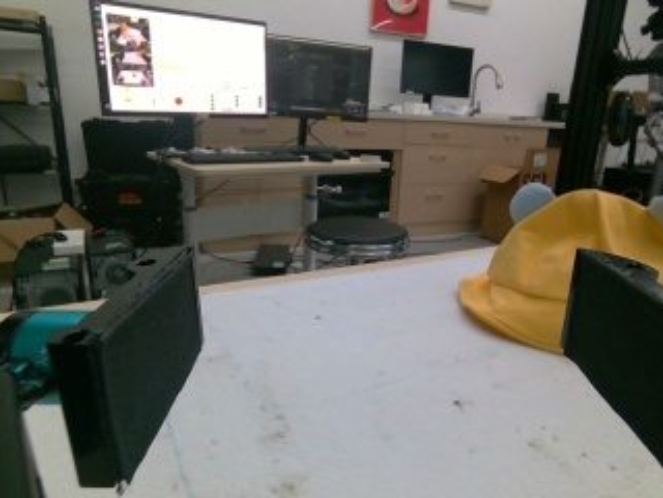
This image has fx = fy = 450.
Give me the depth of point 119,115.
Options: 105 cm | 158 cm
158 cm
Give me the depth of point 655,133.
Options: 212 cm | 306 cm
306 cm
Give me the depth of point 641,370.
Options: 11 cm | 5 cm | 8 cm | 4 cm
8 cm
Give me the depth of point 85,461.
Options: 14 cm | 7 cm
7 cm
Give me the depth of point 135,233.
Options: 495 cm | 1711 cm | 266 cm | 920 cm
266 cm
